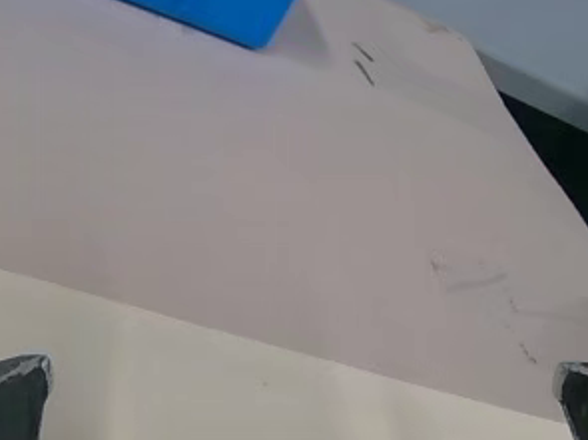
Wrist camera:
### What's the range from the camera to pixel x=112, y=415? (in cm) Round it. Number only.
15

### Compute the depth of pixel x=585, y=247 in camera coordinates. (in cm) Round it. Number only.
39

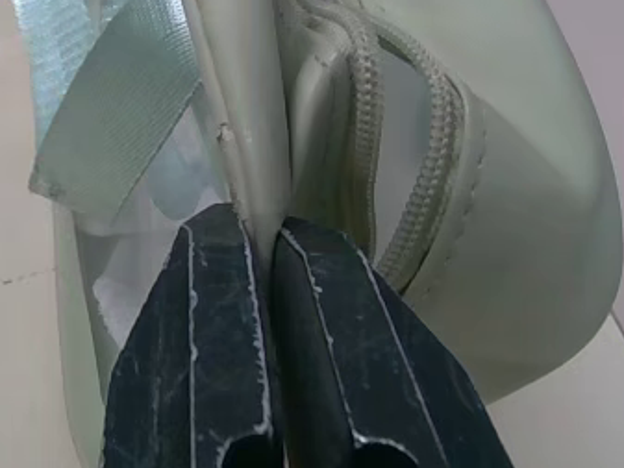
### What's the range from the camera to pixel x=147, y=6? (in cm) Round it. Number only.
11

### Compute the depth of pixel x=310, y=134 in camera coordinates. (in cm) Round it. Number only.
10

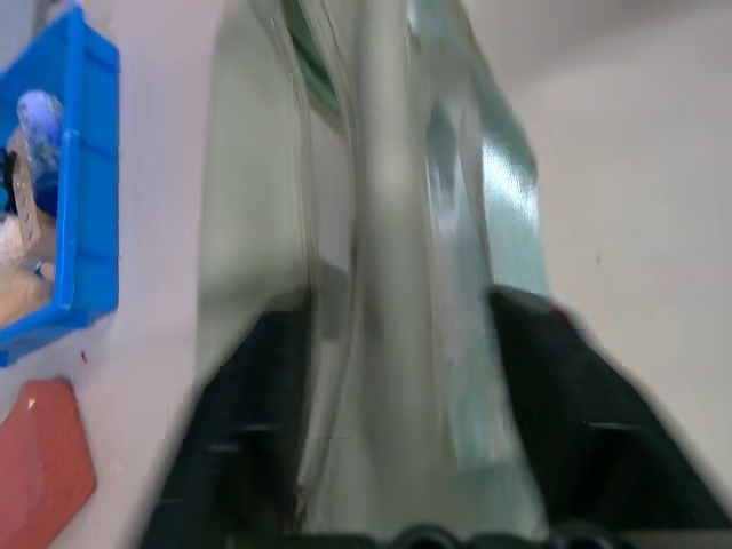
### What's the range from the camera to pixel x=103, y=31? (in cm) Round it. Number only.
58

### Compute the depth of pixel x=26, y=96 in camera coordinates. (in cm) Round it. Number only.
48

